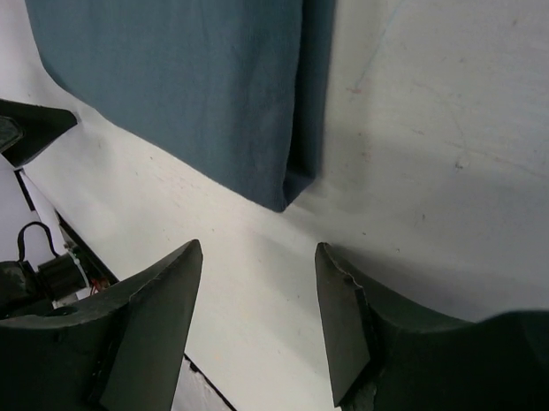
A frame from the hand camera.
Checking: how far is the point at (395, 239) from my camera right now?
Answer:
122 mm.
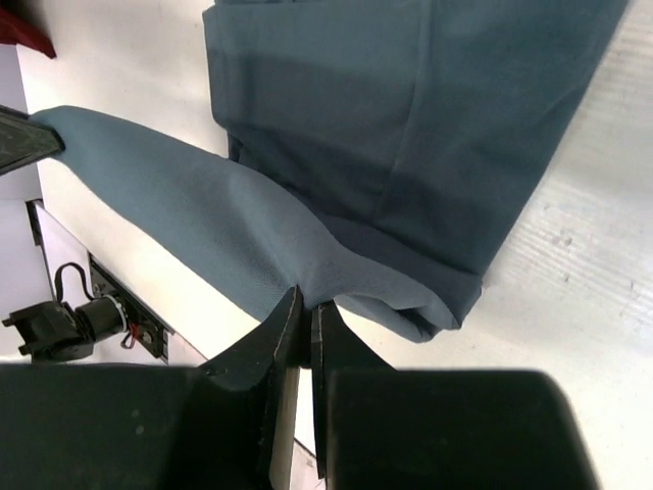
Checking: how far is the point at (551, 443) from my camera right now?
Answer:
29 mm.
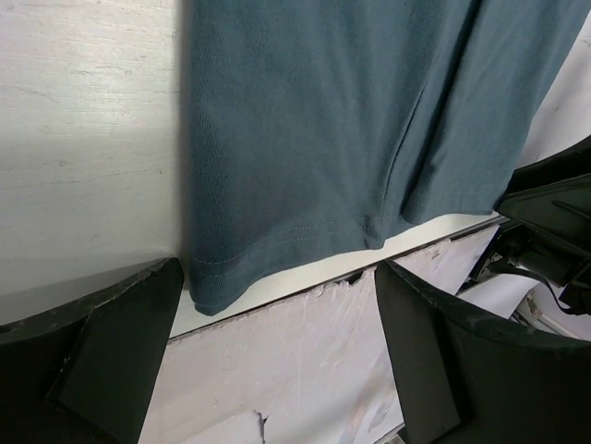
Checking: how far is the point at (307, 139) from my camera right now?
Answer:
154 mm.
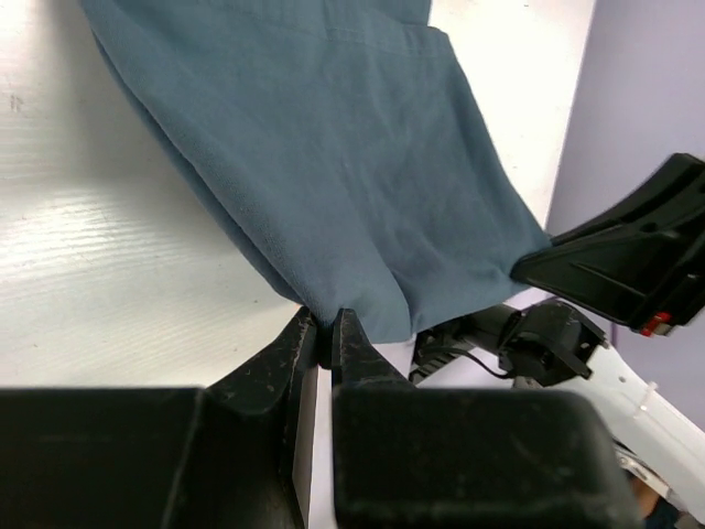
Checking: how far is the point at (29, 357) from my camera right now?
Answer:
218 mm.
